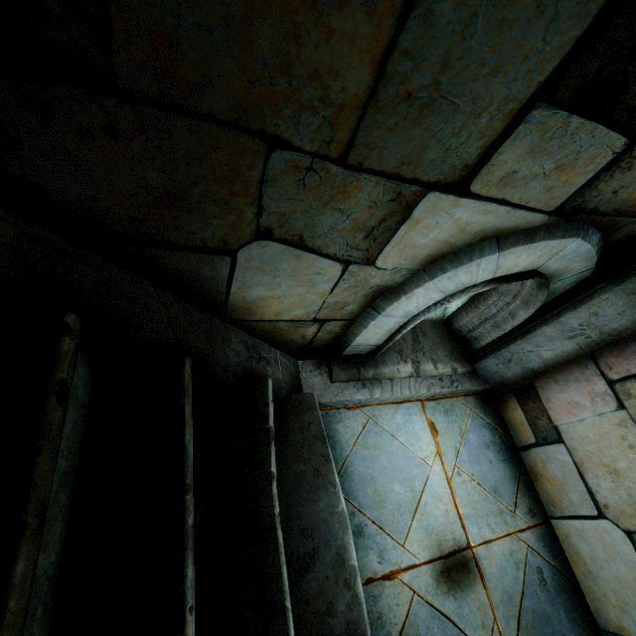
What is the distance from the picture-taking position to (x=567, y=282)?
5.70ft

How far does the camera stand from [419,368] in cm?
221

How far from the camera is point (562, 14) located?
690 millimetres

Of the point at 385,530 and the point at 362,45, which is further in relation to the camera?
the point at 385,530

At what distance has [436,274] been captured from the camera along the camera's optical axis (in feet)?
4.74

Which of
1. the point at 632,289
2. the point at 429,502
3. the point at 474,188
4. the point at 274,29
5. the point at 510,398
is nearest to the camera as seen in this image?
the point at 274,29

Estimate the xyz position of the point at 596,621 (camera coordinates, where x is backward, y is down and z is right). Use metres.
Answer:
(-1.89, 1.81, 1.66)

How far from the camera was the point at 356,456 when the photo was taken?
1929 millimetres

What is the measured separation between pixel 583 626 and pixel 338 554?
1705 mm

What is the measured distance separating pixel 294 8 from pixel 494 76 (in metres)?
0.51

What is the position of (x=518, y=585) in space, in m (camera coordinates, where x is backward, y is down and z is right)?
(-1.85, 1.56, 1.17)

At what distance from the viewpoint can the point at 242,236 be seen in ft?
3.54

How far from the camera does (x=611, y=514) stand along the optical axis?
1.84 m

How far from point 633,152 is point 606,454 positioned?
169 cm

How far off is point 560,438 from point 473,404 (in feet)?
1.80

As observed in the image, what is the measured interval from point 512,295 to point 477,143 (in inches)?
53.1

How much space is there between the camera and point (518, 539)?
1999 mm

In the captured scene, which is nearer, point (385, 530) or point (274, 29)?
point (274, 29)

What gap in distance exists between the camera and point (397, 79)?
0.74 meters

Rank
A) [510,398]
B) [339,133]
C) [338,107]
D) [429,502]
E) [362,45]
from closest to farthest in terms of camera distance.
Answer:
[362,45], [338,107], [339,133], [429,502], [510,398]

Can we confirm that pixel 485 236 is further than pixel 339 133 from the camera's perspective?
Yes

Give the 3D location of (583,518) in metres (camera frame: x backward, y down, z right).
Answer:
(-1.96, 1.24, 1.64)

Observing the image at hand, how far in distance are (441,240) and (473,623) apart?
1985 millimetres
